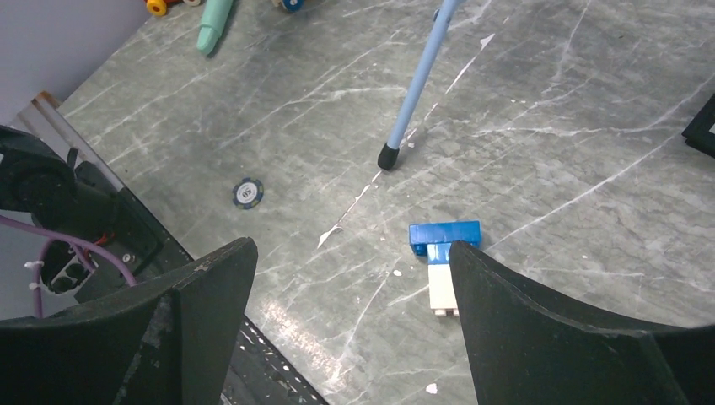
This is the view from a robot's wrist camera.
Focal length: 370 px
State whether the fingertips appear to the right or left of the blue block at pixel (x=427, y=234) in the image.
left
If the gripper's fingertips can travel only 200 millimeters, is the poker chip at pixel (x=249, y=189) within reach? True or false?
false
